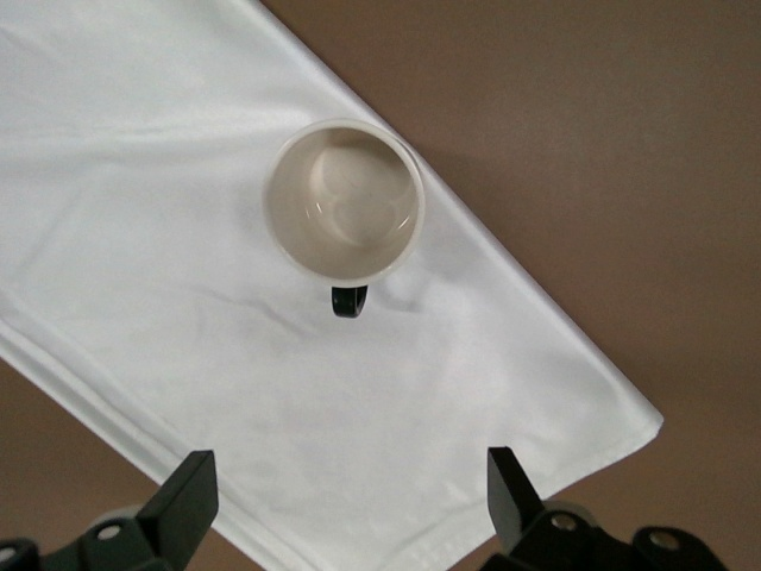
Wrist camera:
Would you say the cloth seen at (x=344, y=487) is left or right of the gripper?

left

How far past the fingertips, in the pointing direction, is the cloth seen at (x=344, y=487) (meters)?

0.200

